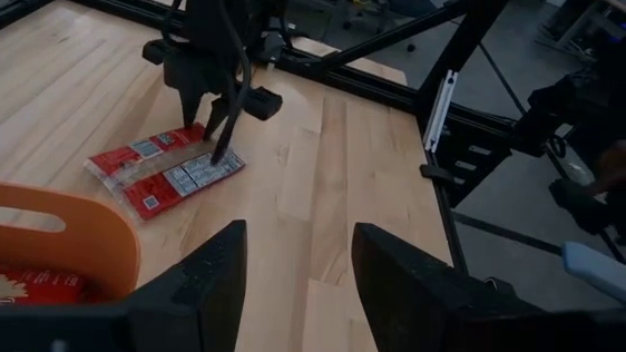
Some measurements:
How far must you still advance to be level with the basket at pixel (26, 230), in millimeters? 135 mm.
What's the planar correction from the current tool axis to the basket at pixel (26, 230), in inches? Left: 7 in, down: 3 in.
